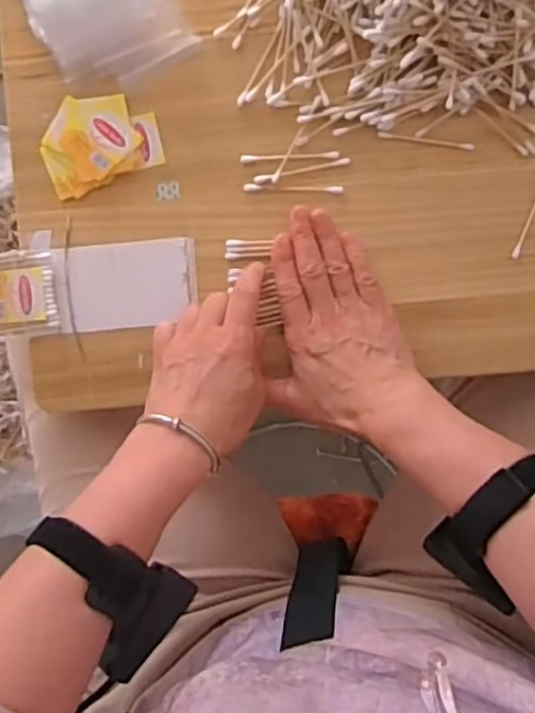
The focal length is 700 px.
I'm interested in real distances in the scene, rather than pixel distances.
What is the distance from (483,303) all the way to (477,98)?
0.468ft

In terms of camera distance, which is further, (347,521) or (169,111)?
(347,521)

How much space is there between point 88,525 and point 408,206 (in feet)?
0.991

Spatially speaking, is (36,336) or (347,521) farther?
(347,521)

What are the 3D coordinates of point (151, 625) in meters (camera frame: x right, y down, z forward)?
(-0.069, 0.160, 0.424)

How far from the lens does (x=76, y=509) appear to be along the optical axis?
40.2 cm

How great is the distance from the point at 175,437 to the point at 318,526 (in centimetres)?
19.6

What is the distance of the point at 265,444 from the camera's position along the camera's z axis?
0.942 meters

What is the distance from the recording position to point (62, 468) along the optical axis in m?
0.545

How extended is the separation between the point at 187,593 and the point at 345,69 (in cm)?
36.5

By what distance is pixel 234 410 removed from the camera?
44.2cm

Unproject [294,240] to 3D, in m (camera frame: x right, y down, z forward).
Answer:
(0.019, -0.081, 0.487)

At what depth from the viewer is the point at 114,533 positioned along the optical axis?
0.399m

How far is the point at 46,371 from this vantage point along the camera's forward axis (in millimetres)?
514

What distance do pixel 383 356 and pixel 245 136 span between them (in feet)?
0.605

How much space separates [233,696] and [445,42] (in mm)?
414

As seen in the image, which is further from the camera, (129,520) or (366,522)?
(366,522)

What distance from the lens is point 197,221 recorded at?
0.505 metres

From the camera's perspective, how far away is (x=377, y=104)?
483mm

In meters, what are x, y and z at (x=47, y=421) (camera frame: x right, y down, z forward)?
(-0.170, 0.050, 0.548)

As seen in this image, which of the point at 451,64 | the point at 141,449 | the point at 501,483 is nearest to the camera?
the point at 501,483

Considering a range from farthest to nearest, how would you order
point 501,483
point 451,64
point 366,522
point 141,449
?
point 366,522, point 451,64, point 141,449, point 501,483

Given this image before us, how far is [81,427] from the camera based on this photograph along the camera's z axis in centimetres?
53.8
